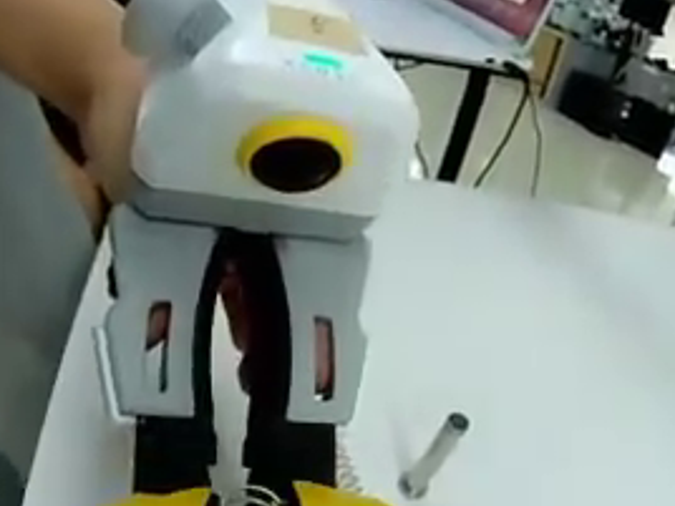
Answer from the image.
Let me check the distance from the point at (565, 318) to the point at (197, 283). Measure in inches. Approximately 14.9 inches.
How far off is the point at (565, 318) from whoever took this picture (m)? About 0.438 meters.
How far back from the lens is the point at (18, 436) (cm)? 24.2 centimeters, roughly.
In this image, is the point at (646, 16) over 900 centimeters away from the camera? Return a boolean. false
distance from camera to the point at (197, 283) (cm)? Approximately 15.1 centimeters.
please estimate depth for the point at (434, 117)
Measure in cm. 324.2 centimeters.
